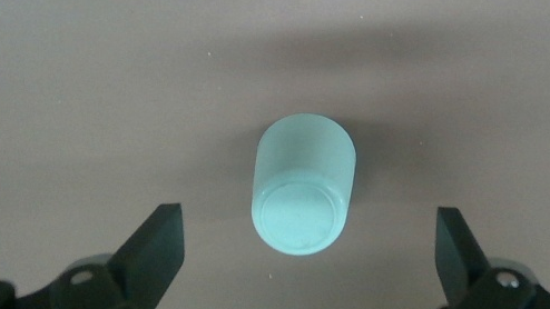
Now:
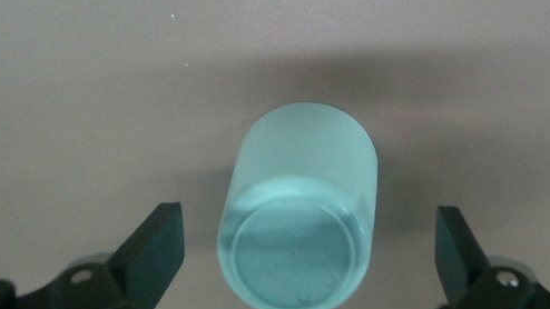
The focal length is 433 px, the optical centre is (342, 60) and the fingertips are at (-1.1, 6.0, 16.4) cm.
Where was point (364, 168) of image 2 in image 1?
[345, 161]
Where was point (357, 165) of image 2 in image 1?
[340, 159]
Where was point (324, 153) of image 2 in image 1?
[317, 153]
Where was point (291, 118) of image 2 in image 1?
[294, 126]
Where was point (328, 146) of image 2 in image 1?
[320, 147]
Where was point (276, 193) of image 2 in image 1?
[286, 180]
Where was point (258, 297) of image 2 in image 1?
[278, 243]
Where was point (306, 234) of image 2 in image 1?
[306, 204]
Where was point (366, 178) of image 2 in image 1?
[346, 168]
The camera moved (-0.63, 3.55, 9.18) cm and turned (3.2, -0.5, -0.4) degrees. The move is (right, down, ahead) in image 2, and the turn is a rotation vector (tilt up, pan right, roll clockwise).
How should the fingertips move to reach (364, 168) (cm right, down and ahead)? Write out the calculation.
Match in image 1: (345, 161)
Lens distortion: small
Corrected for the turn = (345, 161) rotated by (-3.2, 0.5, 0.4) degrees = (348, 187)
Parallax in y = 187 - 168 = 19 px
Pixels from centre = 187 - 60 = 127 px
Depth = (focal length · move down - pixels from centre · move ahead) / parallax = (433 · 3.55 - 127 · 9.18) / 19 = (1537.15 - 1165.86) / 19 = 371.29 / 19 = 19.5 cm
Right of the camera = (x - centre x) · depth / focal length = (364 - 342) · 19.5 / 433 = 1.0 cm
Down from the camera = (y - centre y) · depth / focal length = (168 - 60) · 19.5 / 433 = 4.9 cm
From the fingertips = (right, down, depth) - fingertips = (1.0, 4.9, 19.5) - (-1.1, 6.0, 16.4) = (2.1, -1.1, 3.1) cm
Between the fingers? no
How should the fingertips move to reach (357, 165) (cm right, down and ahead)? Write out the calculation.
Match in image 1: (340, 159)
Lens distortion: small
Corrected for the turn = (340, 159) rotated by (-3.2, 0.5, 0.4) degrees = (343, 185)
Parallax in y = 185 - 165 = 20 px
Pixels from centre = 185 - 60 = 125 px
Depth = (focal length · move down - pixels from centre · move ahead) / parallax = (433 · 3.55 - 125 · 9.18) / 20 = (1537.15 - 1147.5) / 20 = 389.65 / 20 = 19.5 cm
Right of the camera = (x - centre x) · depth / focal length = (357 - 342) · 19.5 / 433 = 0.7 cm
Down from the camera = (y - centre y) · depth / focal length = (165 - 60) · 19.5 / 433 = 4.7 cm
From the fingertips = (right, down, depth) - fingertips = (0.7, 4.7, 19.5) - (-1.1, 6.0, 16.4) = (1.8, -1.3, 3.1) cm
Between the fingers? no
